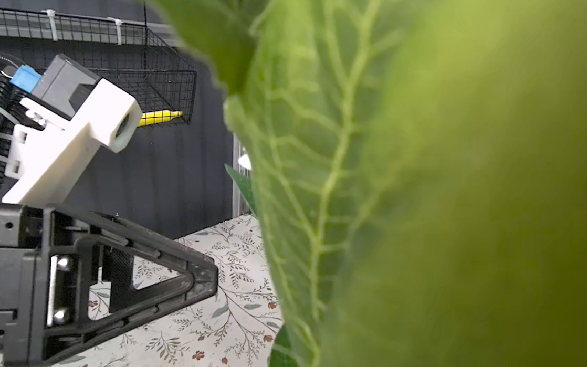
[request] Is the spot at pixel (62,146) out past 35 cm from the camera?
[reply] No
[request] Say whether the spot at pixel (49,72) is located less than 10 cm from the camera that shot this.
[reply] No
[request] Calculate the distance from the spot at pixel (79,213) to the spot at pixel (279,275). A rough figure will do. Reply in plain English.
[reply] Roughly 13 cm in a straight line.
